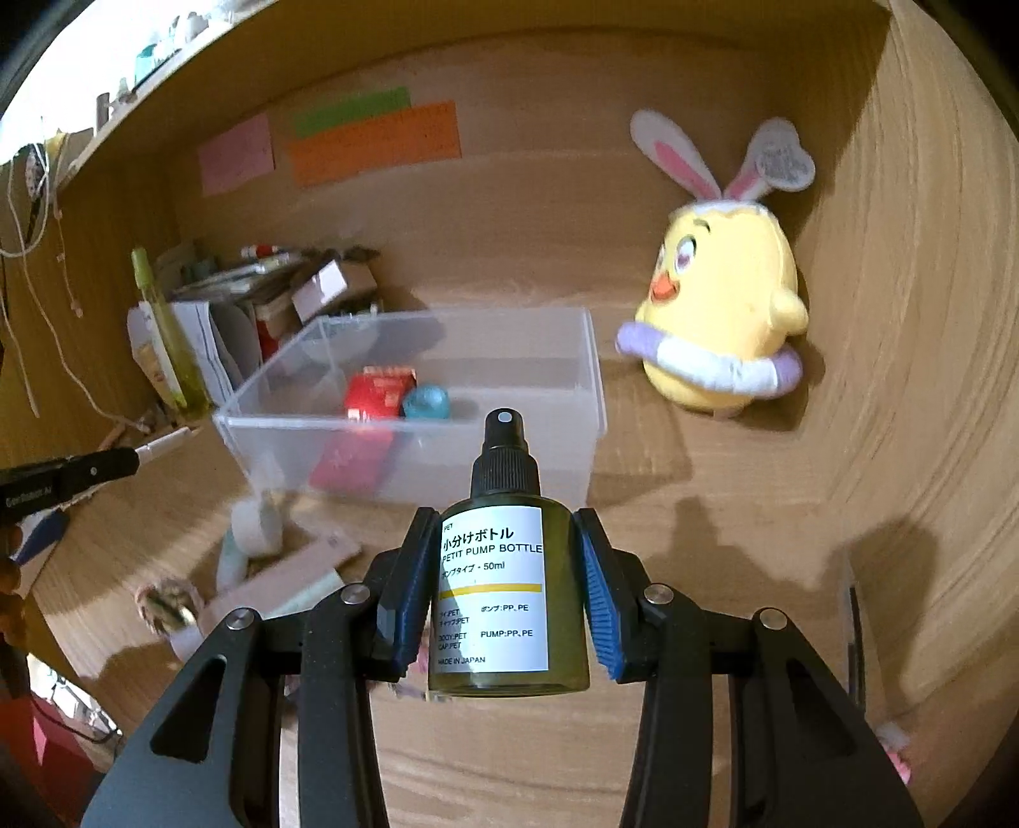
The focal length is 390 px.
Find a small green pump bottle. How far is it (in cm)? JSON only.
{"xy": [507, 607], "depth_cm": 8.2}
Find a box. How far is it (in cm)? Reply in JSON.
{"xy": [532, 360], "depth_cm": 34.4}
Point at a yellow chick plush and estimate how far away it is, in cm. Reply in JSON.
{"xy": [716, 317], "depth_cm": 23.7}
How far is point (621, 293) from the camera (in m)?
0.390
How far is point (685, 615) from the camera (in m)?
0.068
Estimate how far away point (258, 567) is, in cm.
20.8
